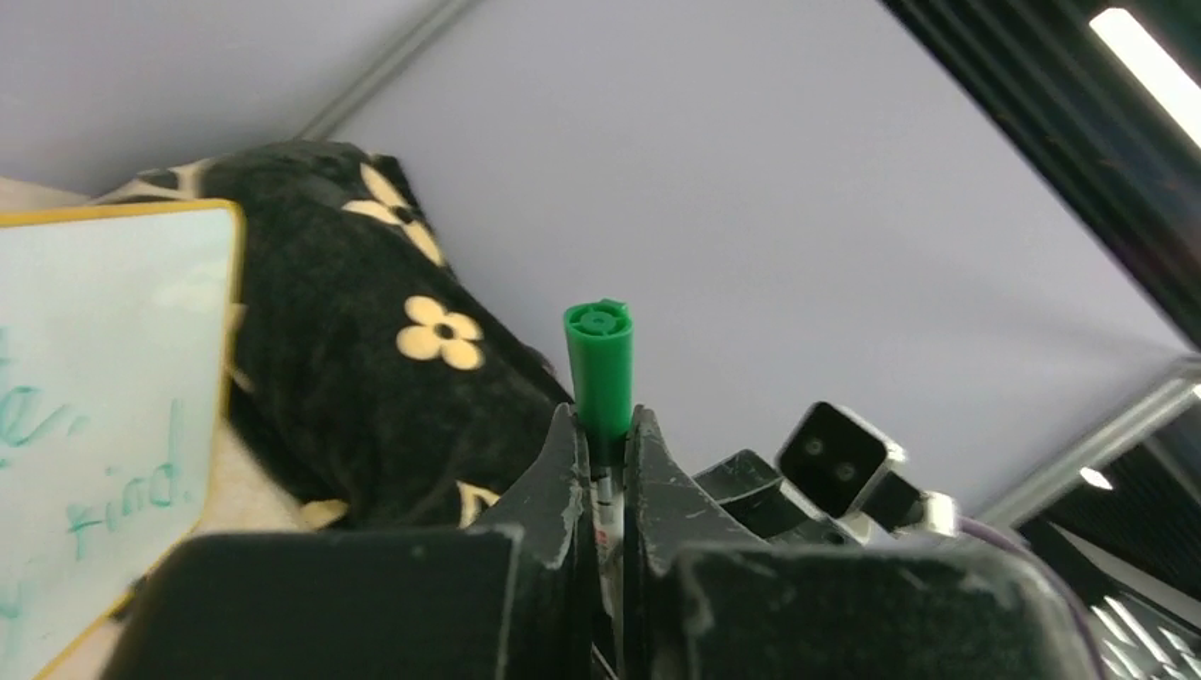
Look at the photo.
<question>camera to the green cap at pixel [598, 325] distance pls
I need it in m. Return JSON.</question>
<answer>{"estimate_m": 0.121}</answer>
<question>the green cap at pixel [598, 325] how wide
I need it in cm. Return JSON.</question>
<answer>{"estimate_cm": 1.2}</answer>
